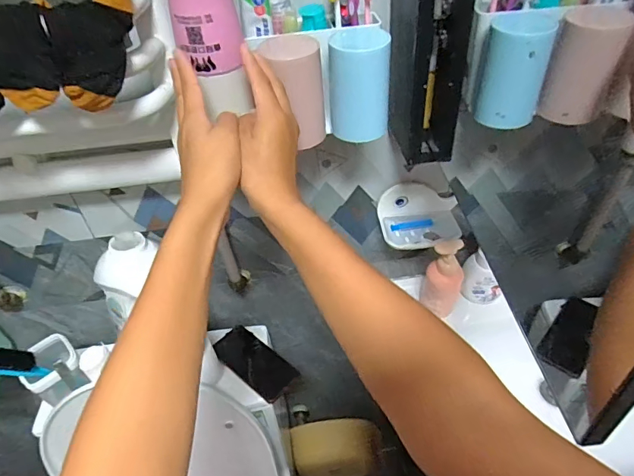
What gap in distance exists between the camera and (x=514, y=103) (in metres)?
0.499

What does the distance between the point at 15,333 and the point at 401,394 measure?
2.631 ft

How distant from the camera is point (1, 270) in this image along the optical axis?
2.335 feet

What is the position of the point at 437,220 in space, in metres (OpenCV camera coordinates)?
(0.199, -0.029, 0.713)

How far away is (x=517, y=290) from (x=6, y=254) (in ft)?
2.898

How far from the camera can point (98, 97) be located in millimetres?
401

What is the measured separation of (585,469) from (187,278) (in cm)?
27.3

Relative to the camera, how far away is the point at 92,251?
28.07 inches

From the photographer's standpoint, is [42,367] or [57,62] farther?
[42,367]

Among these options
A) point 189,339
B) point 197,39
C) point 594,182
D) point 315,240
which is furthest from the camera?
point 594,182

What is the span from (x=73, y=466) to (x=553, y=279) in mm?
787

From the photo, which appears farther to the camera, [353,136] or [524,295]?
[524,295]

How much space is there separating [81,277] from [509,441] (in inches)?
28.18

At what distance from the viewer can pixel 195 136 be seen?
13.89 inches

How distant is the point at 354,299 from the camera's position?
0.328 meters

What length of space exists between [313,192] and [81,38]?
0.384 metres

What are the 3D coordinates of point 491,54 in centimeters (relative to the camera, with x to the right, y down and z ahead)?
(19.2, -20.3, 47.8)

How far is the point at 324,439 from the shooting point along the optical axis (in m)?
1.092

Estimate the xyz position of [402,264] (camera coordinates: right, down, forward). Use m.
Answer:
(0.161, 0.049, 0.820)

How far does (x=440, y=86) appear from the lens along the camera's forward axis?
0.504m

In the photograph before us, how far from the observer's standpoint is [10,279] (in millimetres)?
724

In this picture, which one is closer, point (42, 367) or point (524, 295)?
point (42, 367)

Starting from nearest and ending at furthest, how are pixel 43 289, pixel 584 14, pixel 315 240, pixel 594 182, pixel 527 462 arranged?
1. pixel 527 462
2. pixel 315 240
3. pixel 584 14
4. pixel 594 182
5. pixel 43 289
